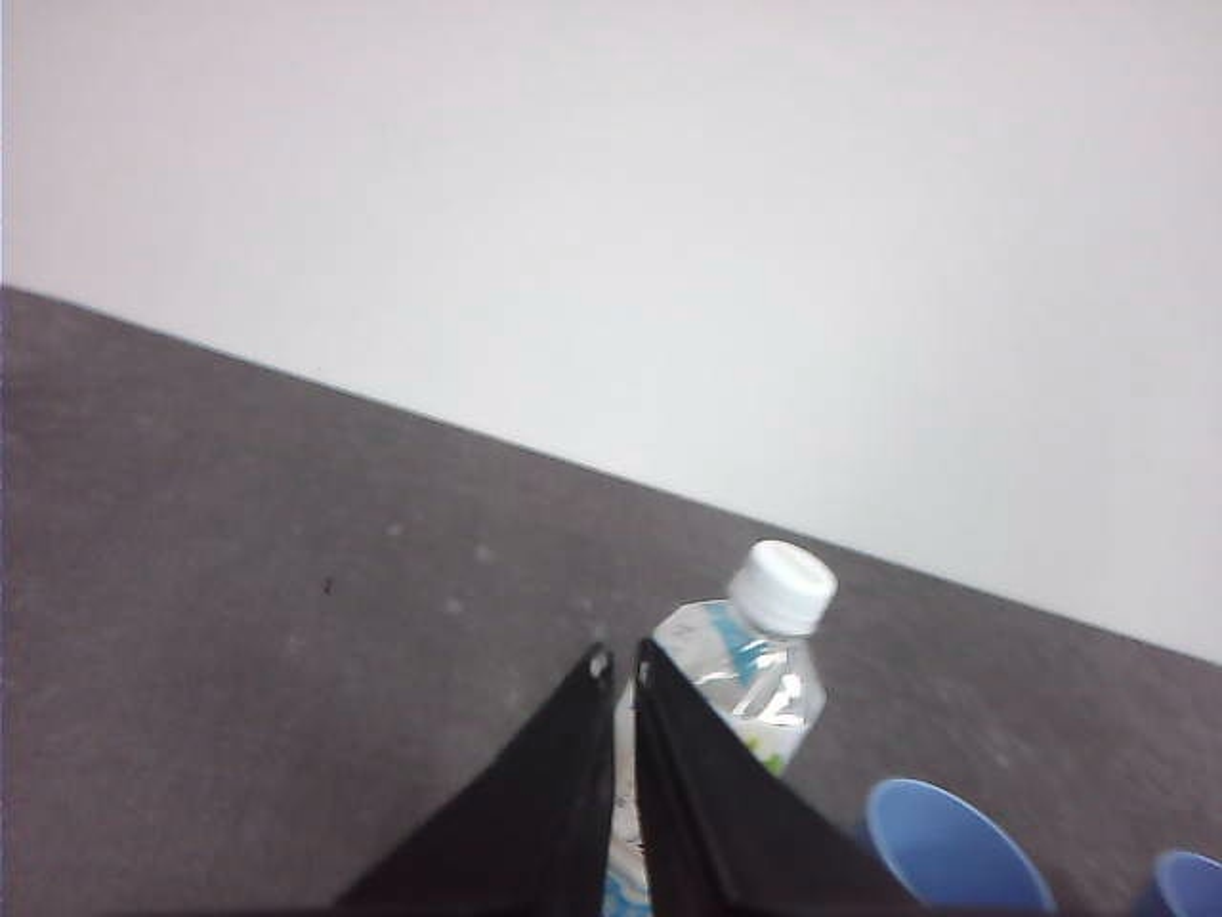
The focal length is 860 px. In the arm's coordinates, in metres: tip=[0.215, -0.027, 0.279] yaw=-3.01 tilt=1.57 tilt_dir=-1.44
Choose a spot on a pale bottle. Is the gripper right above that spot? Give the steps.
Pale bottle: pixel (757, 660)
Going straight down, the gripper lands: below the image
Gap right in the image ≈ 0.072 m
Gap up in the image ≈ 0.139 m
Image right, in the arm's axes = (cos(yaw), sin(yaw)) = (cos(-3.01), sin(-3.01)) = (-0.991, -0.131)
Image up, in the arm's axes = (-sin(yaw), cos(yaw)) = (0.131, -0.991)
Move = gap right × image right + gap up × image up = 0.072 × (-0.991, -0.131) + 0.139 × (0.131, -0.991) = (-0.053, -0.147) m
New position = tip + move = (0.215, -0.027) + (-0.053, -0.147) = (0.162, -0.174) m
Distance to move = √((-0.053)² + (-0.147)²) = 0.156 m
Lined up (within 0.02 m)? 0.156 ≥ 0.02, so no
